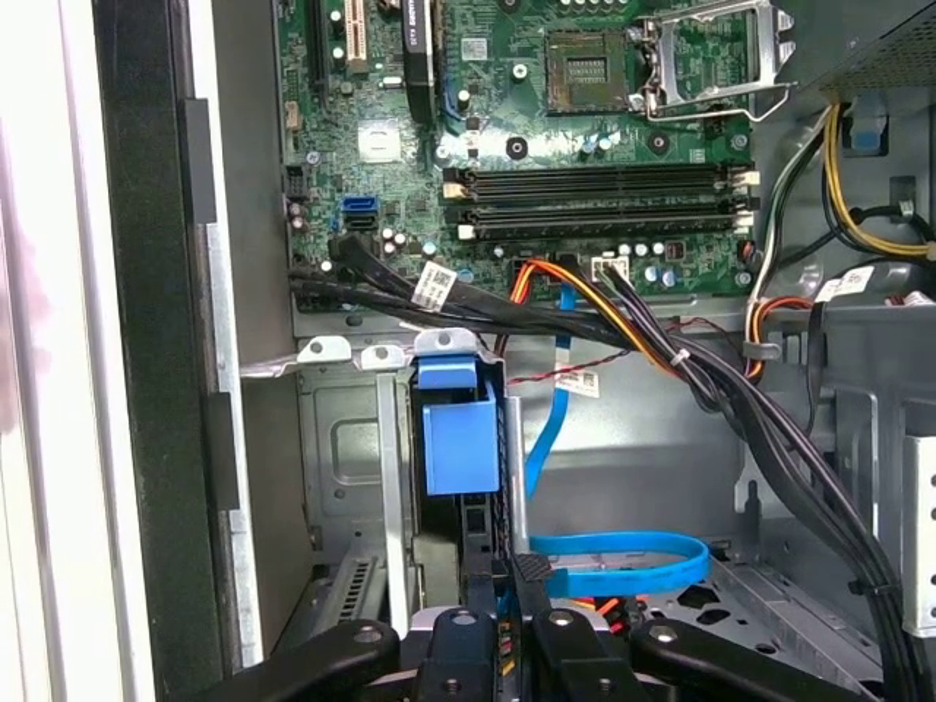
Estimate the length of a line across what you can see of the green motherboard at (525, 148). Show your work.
Physical size ≈ 24.3 cm
Opposite edges: (284, 148), (749, 148)
Size in the image = 749 − 284 = 465 px
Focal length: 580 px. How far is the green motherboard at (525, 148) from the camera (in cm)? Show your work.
Depth = focal length × physical size / size in the image = 580 × 24.3 / 465 = 30.3 cm
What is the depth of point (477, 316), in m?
0.242
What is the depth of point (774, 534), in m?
0.311
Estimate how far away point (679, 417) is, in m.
0.331
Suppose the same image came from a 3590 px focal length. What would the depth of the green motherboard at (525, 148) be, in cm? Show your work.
Depth = focal length × physical size / size in the image = 3590 × 24.3 / 465 = 187.6 cm
